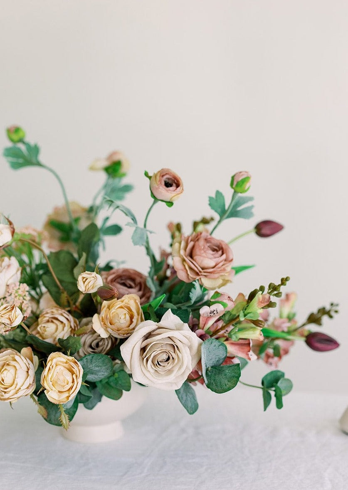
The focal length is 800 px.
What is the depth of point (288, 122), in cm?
161.5
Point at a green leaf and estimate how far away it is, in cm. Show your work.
Pixel: (56, 410)
Endpoints: (38, 401), (74, 415)
Apparent size = sqrt((74 - 38)^2 + (415 - 401)^2) = 39 px
Actual size: about 5.2 cm
Depth = focal length * actual size / apparent size = 800 * 5.2 / 39 = 106.7 cm
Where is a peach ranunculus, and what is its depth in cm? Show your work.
Pixel: (203, 259)
Endpoints: (172, 244), (233, 275)
Apparent size = sqrt((233 - 172)^2 + (275 - 244)^2) = 68 px
Actual size: about 9.1 cm
Depth = focal length * actual size / apparent size = 800 * 9.1 / 68 = 107.1 cm
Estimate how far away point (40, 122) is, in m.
1.653
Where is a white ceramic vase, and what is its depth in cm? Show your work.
Pixel: (105, 417)
Endpoints: (69, 439), (146, 392)
Apparent size = sqrt((146 - 69)^2 + (439 - 392)^2) = 90 px
Actual size: about 13.3 cm
Depth = focal length * actual size / apparent size = 800 * 13.3 / 90 = 118.2 cm
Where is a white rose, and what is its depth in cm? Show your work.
Pixel: (161, 353)
Endpoints: (127, 366), (198, 338)
Apparent size = sqrt((198 - 127)^2 + (366 - 338)^2) = 76 px
Actual size: about 9.6 cm
Depth = focal length * actual size / apparent size = 800 * 9.6 / 76 = 101.1 cm
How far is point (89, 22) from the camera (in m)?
1.629
